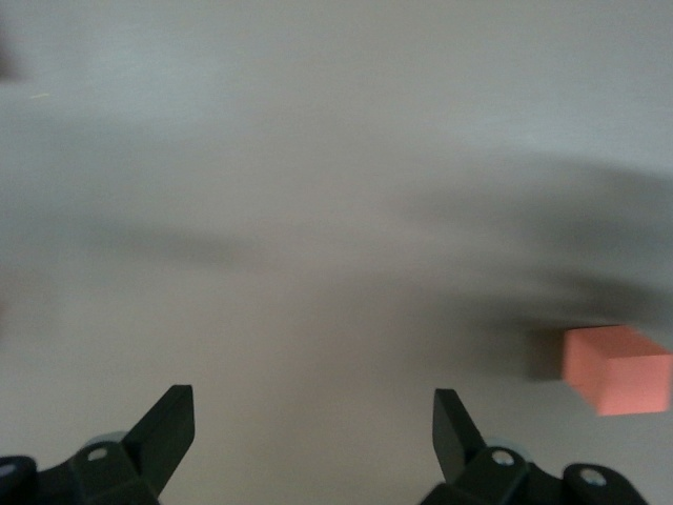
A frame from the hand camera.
What is the fingertip distance to the orange block?
a) 315 millimetres
b) 641 millimetres

a

